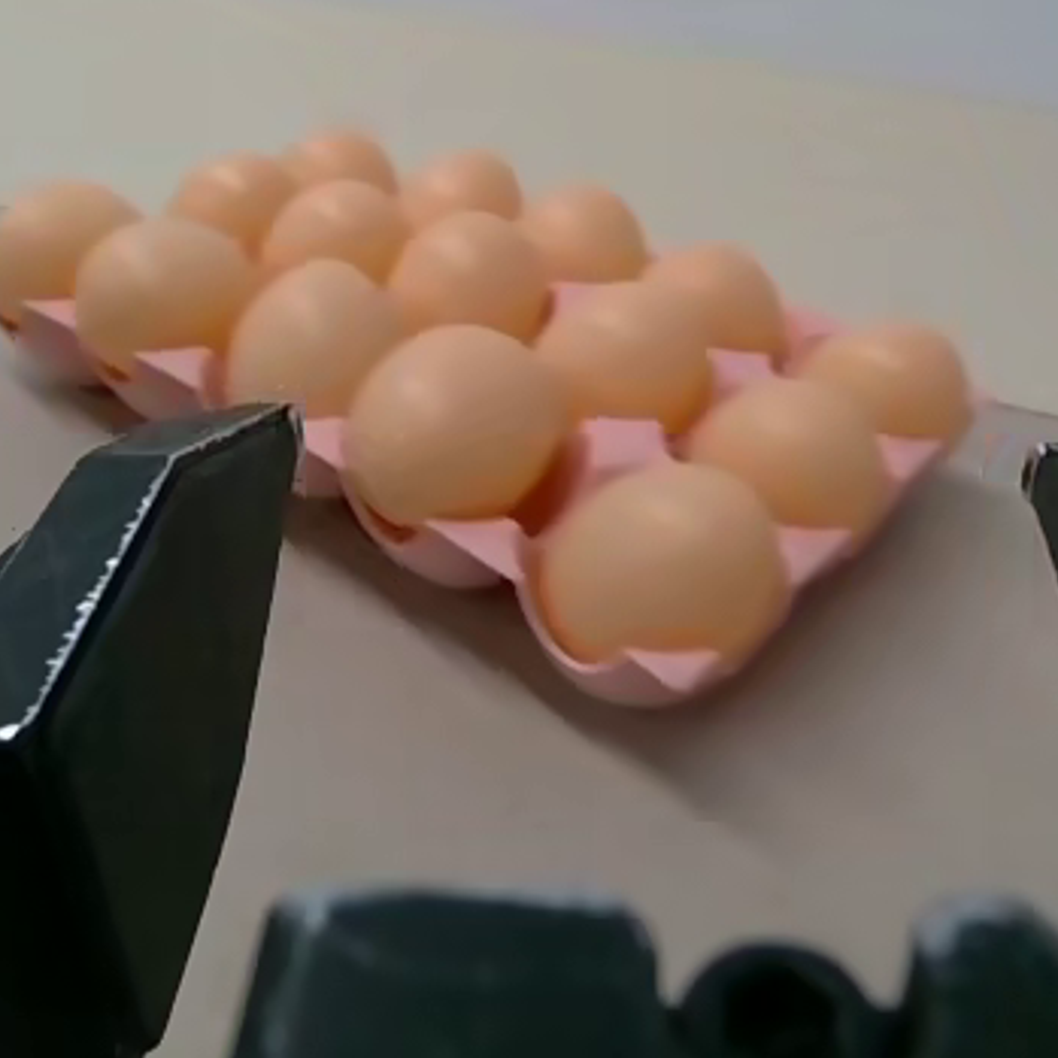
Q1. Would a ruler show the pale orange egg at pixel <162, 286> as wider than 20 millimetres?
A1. yes

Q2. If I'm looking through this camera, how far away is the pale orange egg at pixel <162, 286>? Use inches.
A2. 10.6 inches

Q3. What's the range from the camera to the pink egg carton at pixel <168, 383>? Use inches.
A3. 10.5 inches

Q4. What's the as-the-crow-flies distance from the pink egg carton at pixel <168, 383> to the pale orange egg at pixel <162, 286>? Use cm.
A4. 2.2 centimetres

